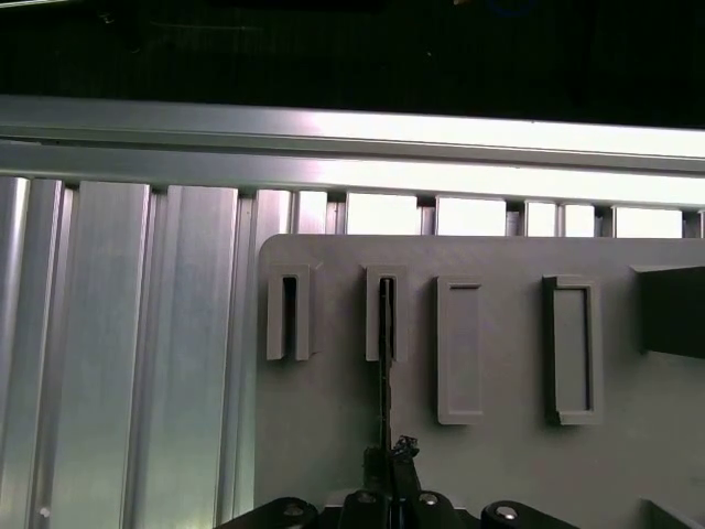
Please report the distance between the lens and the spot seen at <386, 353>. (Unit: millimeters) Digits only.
162

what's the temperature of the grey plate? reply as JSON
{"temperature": null, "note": "can't tell from the photo"}

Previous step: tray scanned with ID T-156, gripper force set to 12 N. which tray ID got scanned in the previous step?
The scanned tray ID was T-156.

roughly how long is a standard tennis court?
A standard tennis court is about 23.8 metres long.

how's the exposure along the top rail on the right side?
Blown out by glare

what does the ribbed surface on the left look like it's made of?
Bare metal, likely aluminium

